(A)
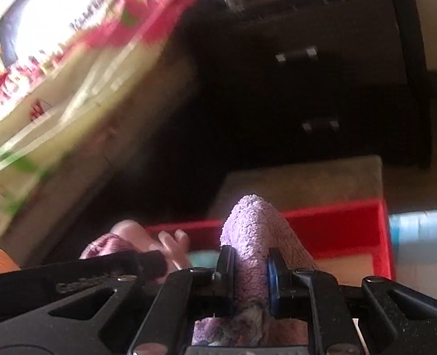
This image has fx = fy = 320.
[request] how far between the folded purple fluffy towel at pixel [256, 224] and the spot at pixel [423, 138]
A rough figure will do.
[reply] approx. 712 mm
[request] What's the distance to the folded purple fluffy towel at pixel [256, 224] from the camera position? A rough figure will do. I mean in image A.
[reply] approx. 125 mm
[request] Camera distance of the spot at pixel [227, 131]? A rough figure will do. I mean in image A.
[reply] approx. 902 mm
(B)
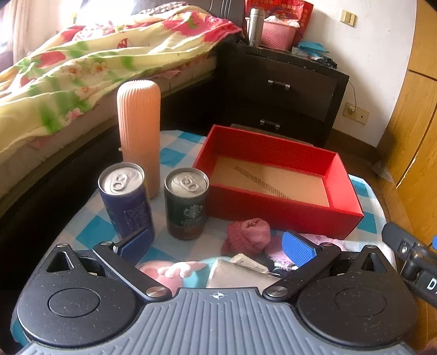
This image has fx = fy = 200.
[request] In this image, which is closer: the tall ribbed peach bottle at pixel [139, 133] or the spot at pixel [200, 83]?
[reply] the tall ribbed peach bottle at pixel [139, 133]
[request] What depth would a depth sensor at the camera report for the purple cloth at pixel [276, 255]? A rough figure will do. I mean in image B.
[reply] approx. 237 mm
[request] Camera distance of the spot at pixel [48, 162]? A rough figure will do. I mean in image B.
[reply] approx. 267 mm
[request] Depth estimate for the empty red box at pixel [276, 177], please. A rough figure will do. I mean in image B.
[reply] approx. 412 mm
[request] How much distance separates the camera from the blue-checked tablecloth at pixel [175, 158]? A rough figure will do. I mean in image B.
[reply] approx. 424 mm
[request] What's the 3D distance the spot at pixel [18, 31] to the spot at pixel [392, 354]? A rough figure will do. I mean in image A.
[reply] approx. 2046 mm
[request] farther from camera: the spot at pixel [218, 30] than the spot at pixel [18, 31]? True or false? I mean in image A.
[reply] false
